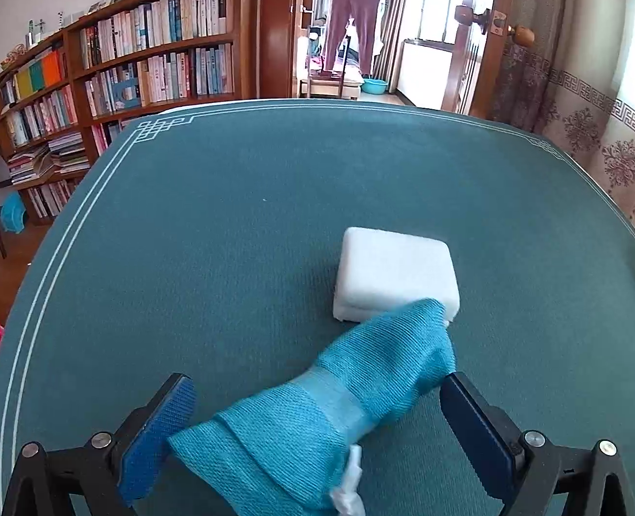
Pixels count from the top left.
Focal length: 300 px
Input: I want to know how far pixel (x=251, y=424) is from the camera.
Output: about 7.6 cm
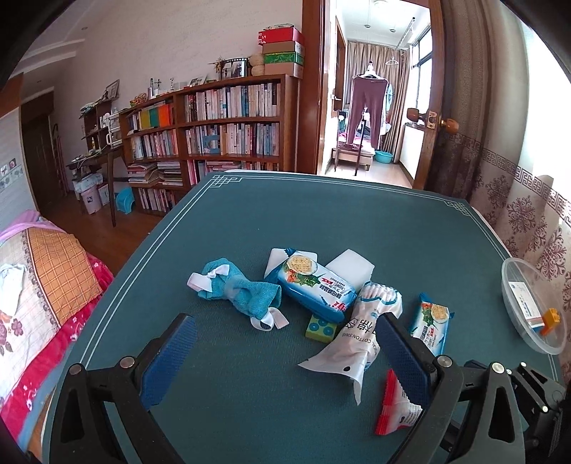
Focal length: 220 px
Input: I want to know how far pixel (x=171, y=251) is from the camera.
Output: about 32.2 cm
